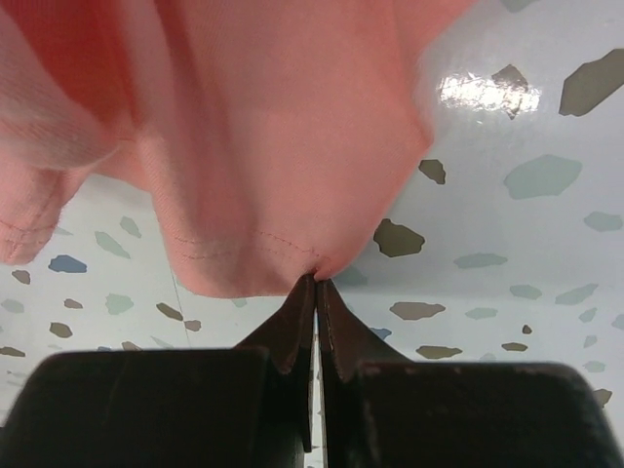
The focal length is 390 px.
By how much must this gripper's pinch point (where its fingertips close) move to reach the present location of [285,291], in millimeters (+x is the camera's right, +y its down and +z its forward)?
(-12, 2, 1)

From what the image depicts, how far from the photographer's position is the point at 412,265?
0.14 meters

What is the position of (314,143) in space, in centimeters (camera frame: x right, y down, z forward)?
(-0.2, -2.8, 11.1)

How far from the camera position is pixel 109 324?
0.19 metres

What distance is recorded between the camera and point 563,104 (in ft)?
0.31

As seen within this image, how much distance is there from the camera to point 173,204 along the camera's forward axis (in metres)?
0.12

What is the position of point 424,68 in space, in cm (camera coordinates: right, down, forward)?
(2.6, -4.2, 9.4)

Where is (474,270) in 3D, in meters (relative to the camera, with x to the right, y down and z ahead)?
(0.055, 0.011, 0.135)

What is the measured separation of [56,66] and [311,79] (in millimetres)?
59

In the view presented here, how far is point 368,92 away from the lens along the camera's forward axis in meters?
0.10

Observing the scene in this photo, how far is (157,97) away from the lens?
0.10 metres

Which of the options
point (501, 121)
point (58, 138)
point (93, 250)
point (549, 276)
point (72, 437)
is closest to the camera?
point (72, 437)

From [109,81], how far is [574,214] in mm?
136

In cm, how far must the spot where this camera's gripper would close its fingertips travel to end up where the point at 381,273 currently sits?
2.6

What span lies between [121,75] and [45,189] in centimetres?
3.4

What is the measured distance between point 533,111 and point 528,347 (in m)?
0.10

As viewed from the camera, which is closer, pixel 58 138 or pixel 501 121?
pixel 58 138

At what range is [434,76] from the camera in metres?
0.10

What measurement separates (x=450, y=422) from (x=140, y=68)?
10.4cm

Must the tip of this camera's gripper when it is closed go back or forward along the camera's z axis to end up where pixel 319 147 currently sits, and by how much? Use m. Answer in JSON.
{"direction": "back", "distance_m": 0.038}

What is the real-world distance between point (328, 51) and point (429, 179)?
0.152 ft

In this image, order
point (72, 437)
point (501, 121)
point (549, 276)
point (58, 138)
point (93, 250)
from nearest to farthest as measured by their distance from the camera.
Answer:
point (72, 437) → point (58, 138) → point (501, 121) → point (549, 276) → point (93, 250)

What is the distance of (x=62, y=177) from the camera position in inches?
3.58

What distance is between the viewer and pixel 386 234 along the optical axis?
0.427 feet

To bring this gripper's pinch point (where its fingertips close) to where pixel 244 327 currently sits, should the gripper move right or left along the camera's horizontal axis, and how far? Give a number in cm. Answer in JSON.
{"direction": "left", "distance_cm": 3.4}

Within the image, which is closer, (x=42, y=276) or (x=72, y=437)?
(x=72, y=437)
